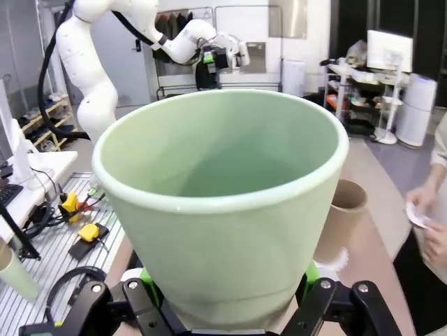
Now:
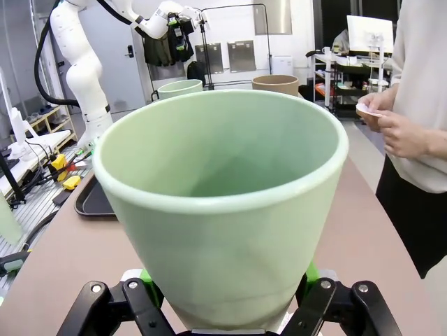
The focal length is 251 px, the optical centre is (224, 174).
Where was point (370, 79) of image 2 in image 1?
[384, 97]
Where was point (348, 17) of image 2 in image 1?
[369, 32]
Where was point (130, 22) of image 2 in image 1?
[152, 43]
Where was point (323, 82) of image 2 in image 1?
[335, 94]
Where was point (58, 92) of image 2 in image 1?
[60, 84]
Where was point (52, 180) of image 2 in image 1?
[63, 222]
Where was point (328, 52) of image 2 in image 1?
[343, 64]
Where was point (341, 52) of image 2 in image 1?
[355, 63]
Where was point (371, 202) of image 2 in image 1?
[406, 319]
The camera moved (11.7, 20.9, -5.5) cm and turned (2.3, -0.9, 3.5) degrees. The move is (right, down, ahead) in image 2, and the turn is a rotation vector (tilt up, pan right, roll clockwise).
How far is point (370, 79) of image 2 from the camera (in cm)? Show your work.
Same point in image 1: (384, 97)
Lens distortion: too large to triangulate
Depth by eye: about 245.1 cm
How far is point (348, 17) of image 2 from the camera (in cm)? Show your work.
Same point in image 1: (369, 32)
Lens distortion: too large to triangulate
Depth by eye: about 212.5 cm
